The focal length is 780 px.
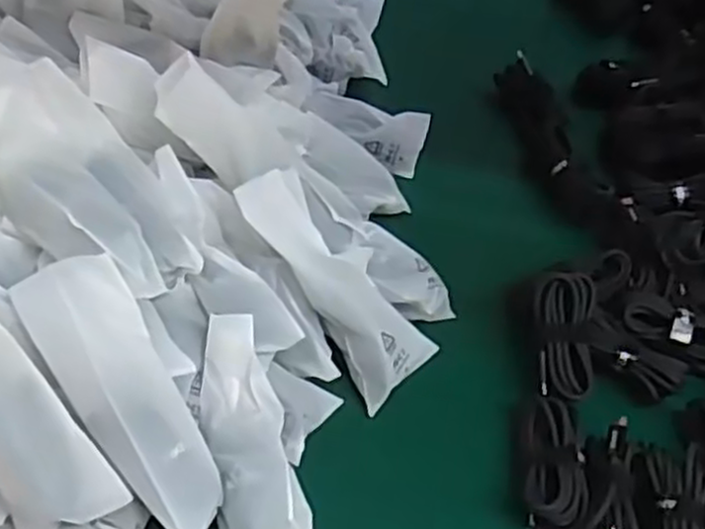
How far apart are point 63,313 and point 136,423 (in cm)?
6.4

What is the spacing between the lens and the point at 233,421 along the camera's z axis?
41.0 cm

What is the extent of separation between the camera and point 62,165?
0.415 metres

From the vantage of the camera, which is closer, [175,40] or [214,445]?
[214,445]

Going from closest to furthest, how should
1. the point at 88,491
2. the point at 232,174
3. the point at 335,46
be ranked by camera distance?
the point at 88,491 < the point at 232,174 < the point at 335,46

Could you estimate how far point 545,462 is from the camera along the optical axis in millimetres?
427

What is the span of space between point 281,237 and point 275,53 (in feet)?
0.504

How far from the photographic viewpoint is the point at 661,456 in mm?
431

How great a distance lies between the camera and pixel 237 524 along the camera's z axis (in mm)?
384

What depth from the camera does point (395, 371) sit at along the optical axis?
451 millimetres

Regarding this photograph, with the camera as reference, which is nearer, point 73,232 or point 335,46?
point 73,232

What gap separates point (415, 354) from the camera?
0.467 m

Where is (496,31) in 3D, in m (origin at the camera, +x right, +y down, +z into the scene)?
(0.156, -0.253, 0.857)

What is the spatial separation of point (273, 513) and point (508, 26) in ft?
2.112

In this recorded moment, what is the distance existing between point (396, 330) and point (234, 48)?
0.697 ft

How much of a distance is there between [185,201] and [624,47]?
1.495 feet

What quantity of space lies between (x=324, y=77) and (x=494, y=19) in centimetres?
32.7

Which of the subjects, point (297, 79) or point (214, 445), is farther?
point (297, 79)

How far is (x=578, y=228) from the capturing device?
557 millimetres

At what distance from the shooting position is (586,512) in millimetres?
407

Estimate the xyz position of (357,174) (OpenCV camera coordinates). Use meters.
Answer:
(0.003, -0.061, 0.532)

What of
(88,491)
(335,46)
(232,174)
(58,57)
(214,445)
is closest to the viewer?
(88,491)

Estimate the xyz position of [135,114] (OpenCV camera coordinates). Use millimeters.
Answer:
(-127, -88, 456)
